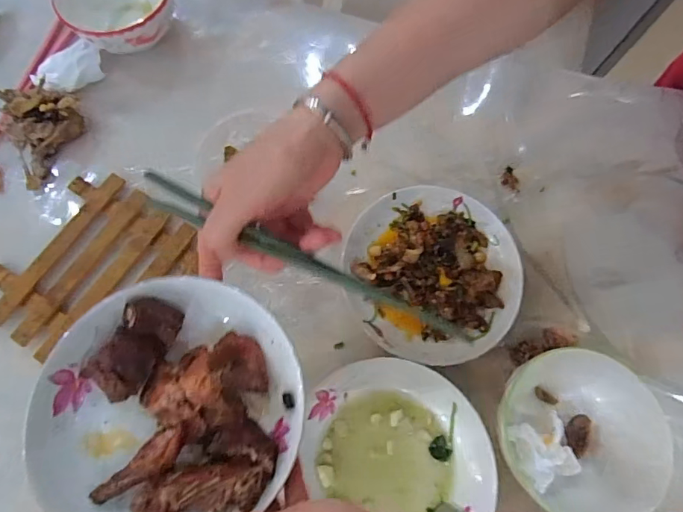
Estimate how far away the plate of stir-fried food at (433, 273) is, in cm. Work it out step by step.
Edge pixels: (342, 265), (522, 265)
Real span ≈ 17.2 cm
Span in pixels = 522 − 342 = 180 px
Focal length ≈ 470 px
Depth = focal length × real span ÷ span in pixels = 470 × 17.2 ÷ 180 = 44.9 cm
